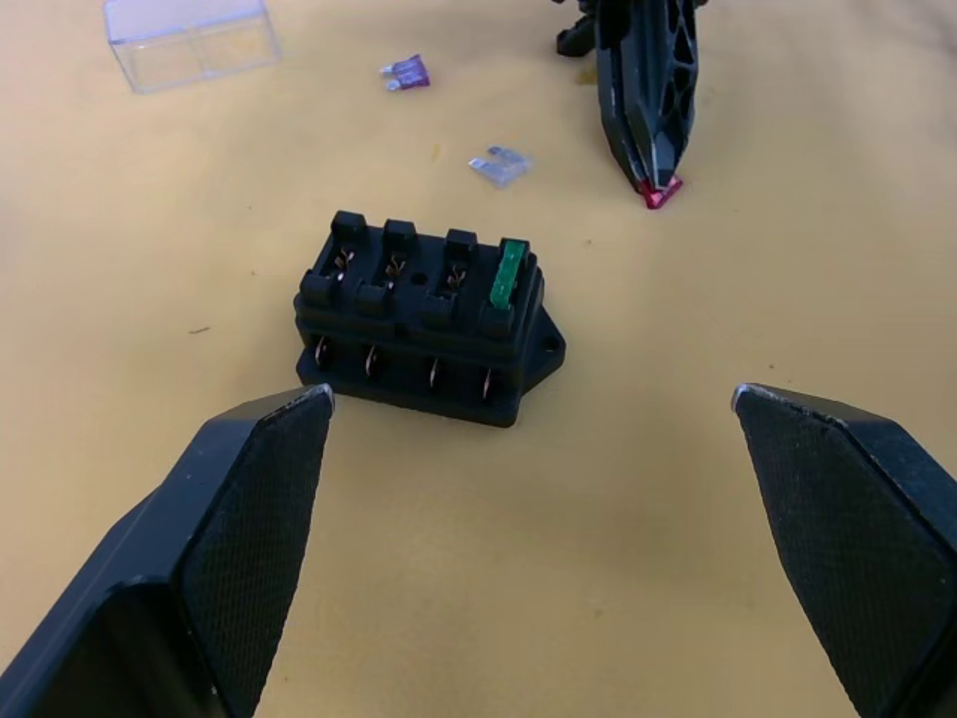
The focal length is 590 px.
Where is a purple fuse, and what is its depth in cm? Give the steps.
Location: (404, 72)
Opposite edges: (384, 79), (427, 69)
Apparent span = sqrt((427 - 384)**2 + (79 - 69)**2) = 44 px
Actual span ~ 2.0 cm
Distance = focal length * actual span / apparent span = 590 * 2.0 / 44 = 26.8 cm
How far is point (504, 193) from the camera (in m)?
0.222
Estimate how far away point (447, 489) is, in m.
0.161
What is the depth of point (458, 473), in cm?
16.4
